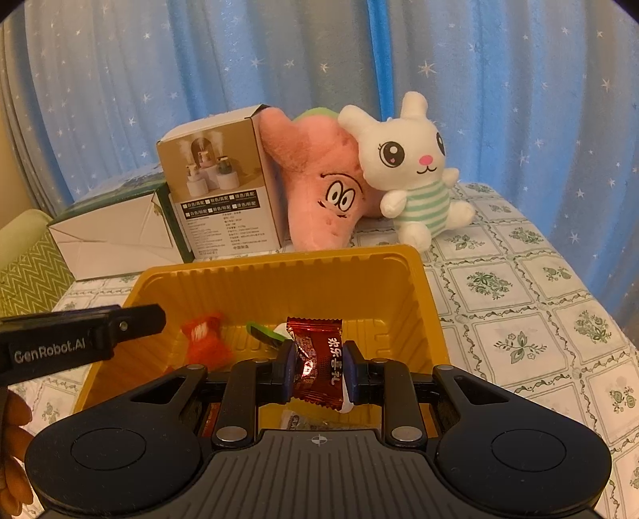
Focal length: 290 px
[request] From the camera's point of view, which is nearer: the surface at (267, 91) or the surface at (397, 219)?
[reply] The surface at (397, 219)
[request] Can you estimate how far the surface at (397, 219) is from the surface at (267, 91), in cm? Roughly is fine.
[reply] About 42 centimeters
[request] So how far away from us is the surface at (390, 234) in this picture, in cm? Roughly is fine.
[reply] About 39 centimeters
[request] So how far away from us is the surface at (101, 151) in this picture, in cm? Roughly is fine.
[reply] About 73 centimeters
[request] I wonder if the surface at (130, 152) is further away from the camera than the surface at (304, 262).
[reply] Yes
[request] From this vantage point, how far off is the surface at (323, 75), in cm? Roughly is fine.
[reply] About 43 centimeters
